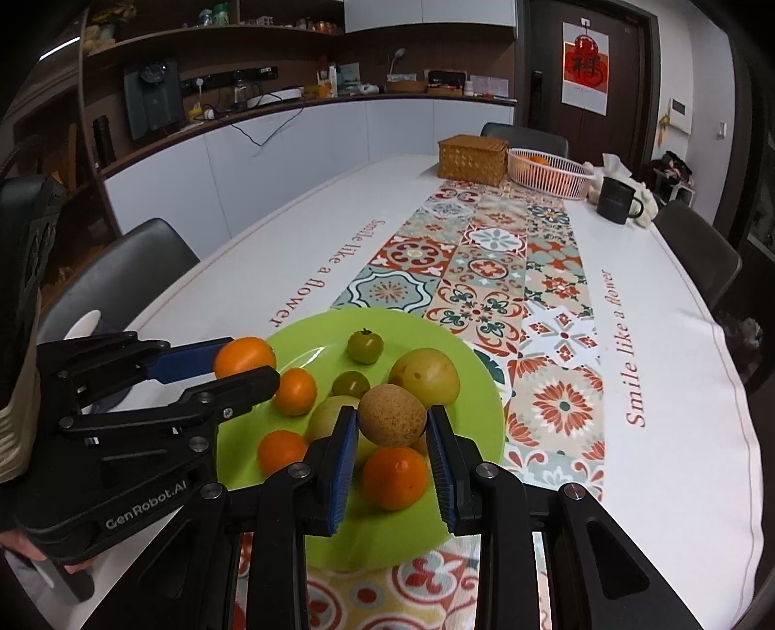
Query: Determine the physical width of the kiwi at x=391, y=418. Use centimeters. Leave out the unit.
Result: 2.7
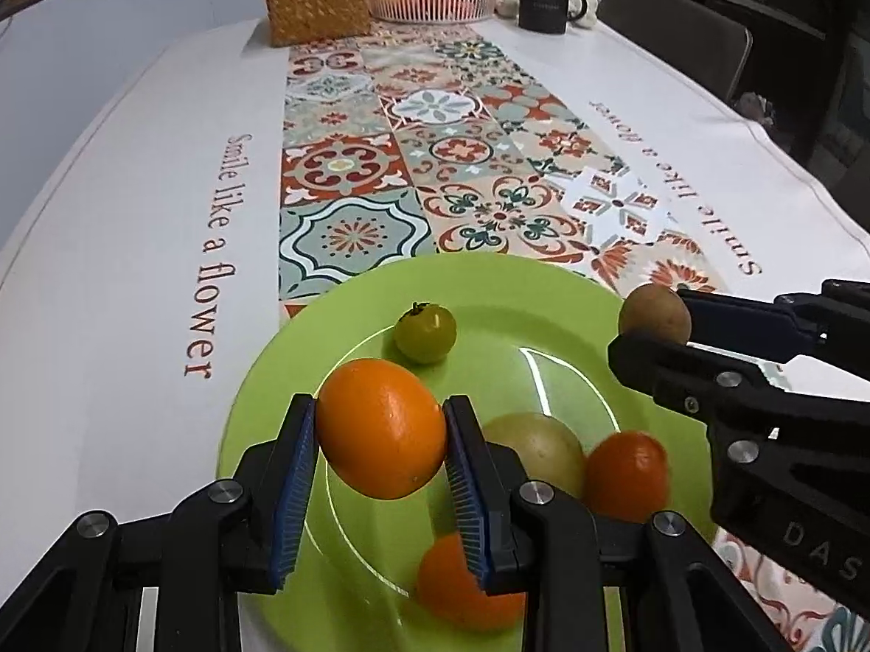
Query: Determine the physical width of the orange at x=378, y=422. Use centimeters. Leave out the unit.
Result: 2.9
